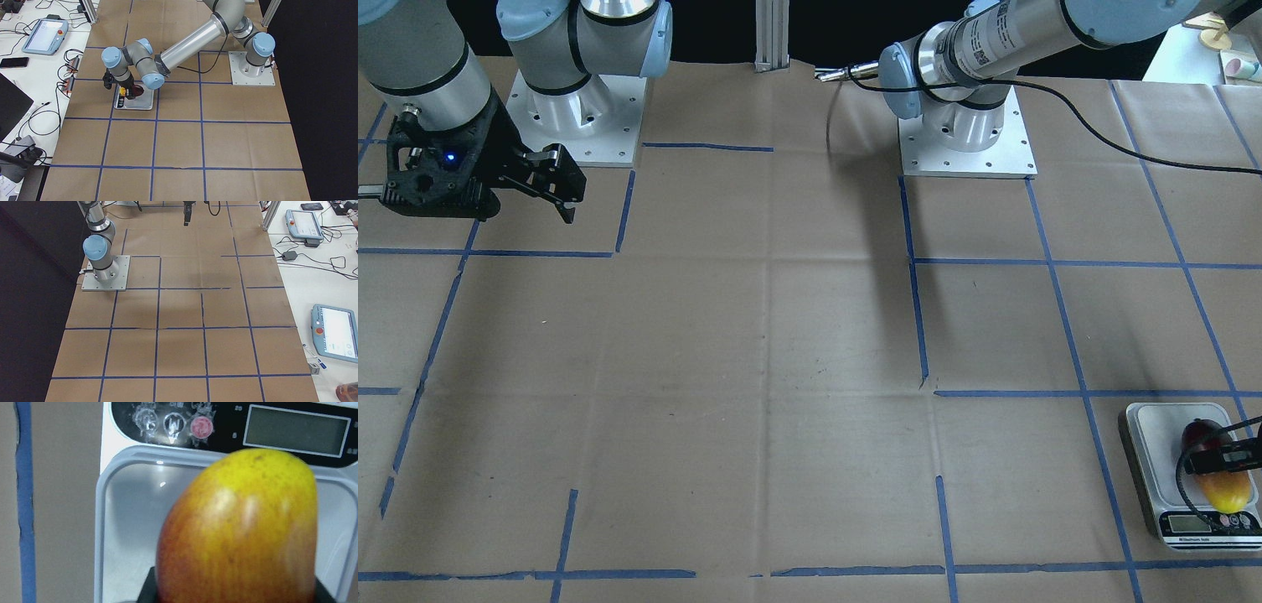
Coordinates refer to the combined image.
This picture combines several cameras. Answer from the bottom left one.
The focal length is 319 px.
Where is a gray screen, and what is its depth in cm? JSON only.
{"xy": [295, 428], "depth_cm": 17.5}
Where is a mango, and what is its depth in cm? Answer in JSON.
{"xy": [242, 542], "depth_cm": 11.1}
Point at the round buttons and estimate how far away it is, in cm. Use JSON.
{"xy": [172, 424], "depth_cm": 17.2}
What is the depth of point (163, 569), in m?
0.121
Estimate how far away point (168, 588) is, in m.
0.118
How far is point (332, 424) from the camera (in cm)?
17.5
